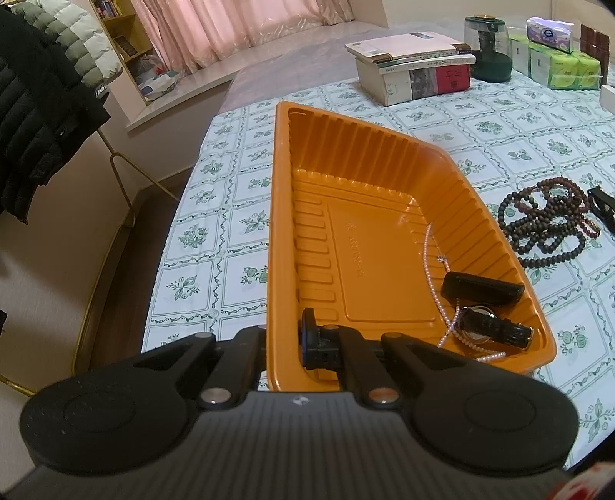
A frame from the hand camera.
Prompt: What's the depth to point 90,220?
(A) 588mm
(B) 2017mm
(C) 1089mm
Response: (C) 1089mm

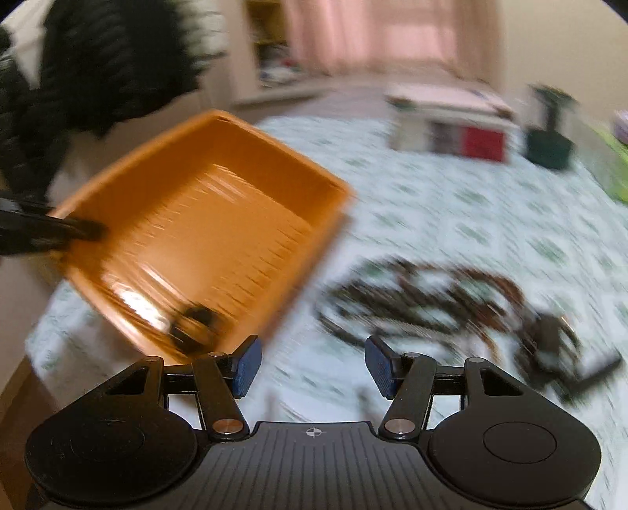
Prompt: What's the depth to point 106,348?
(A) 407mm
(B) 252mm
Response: (B) 252mm

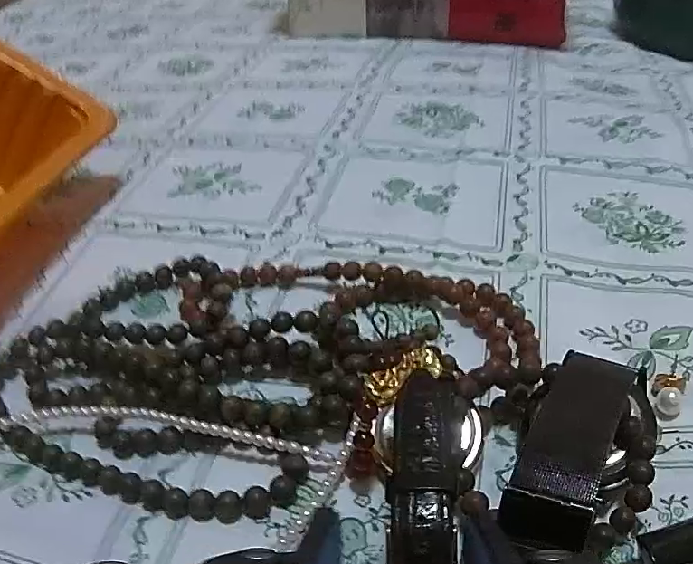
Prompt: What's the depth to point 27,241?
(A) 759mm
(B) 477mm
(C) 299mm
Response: (C) 299mm

